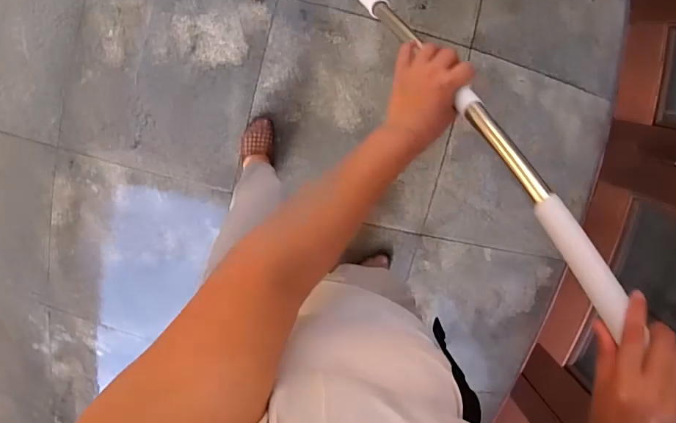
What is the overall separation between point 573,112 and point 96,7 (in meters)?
1.584

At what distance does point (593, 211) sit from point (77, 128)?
1758 millimetres

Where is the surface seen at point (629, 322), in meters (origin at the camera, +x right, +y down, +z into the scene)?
(0.222, 0.092, 0.286)

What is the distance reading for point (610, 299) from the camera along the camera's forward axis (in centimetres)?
31.7

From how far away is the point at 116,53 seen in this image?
115.5 centimetres

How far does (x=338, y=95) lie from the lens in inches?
50.22

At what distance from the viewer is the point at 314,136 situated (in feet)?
4.227

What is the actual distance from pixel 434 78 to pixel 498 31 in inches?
38.68

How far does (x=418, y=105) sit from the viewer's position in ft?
1.547

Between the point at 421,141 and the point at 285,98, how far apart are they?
85.6cm

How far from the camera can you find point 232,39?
3.925 feet

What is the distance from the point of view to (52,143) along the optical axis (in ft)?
3.981

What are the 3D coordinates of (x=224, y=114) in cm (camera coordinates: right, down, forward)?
(-32.5, -27.6, 124.9)

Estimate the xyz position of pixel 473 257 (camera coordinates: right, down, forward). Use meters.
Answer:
(0.455, 0.163, 1.476)

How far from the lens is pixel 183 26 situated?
3.834 feet

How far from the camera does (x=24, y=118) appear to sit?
3.820 feet
